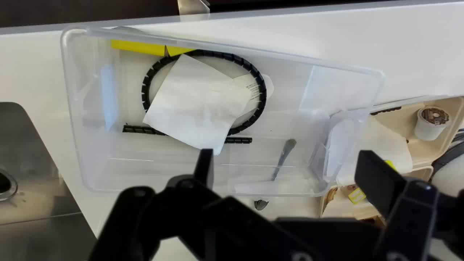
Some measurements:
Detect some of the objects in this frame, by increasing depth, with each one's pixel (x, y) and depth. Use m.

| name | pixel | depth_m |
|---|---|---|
| yellow object | [158, 50] | 0.347 |
| yellow object | [172, 51] | 0.351 |
| white paper sheet | [197, 104] | 0.400 |
| clear plastic bin | [316, 111] | 0.446 |
| beige tray | [402, 121] | 0.484 |
| white paper sheet | [389, 145] | 0.501 |
| black plastic utensil | [259, 204] | 0.536 |

